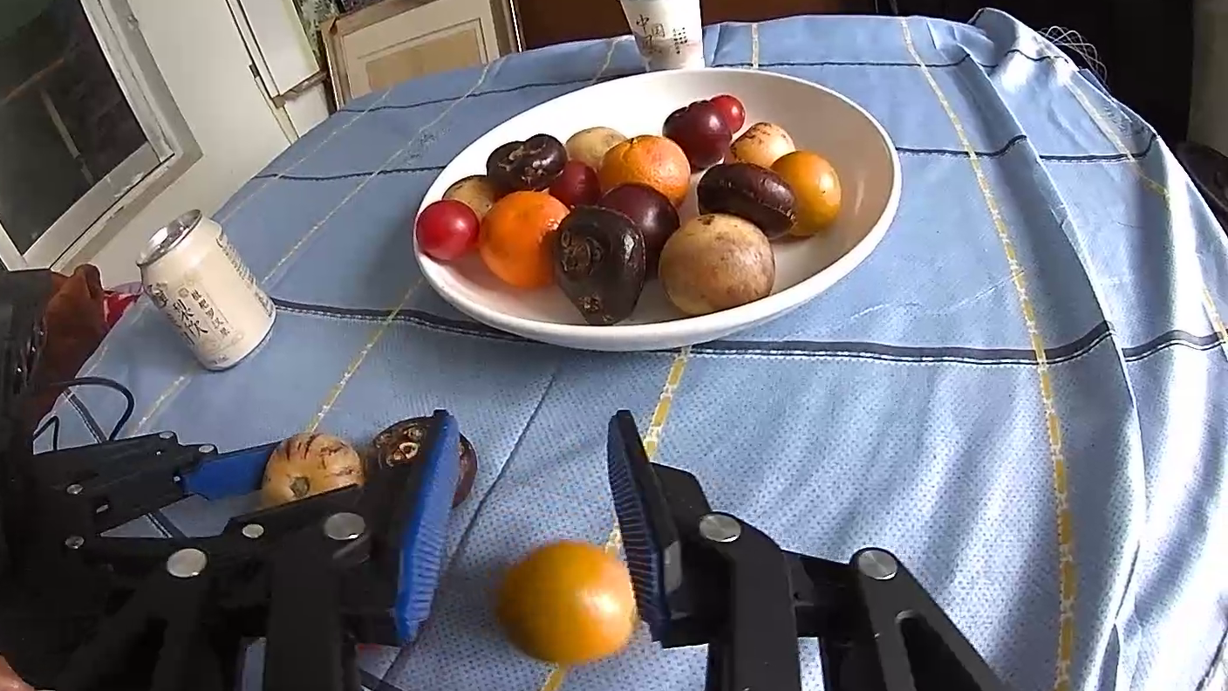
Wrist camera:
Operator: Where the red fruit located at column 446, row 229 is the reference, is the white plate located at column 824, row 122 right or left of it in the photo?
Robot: right
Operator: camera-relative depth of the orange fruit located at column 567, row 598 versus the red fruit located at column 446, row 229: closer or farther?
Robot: closer
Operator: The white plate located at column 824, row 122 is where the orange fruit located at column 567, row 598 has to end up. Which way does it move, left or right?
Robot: right
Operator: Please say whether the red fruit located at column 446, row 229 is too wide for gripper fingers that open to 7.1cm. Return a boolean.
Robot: False
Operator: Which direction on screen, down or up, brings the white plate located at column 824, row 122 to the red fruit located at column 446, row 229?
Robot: down
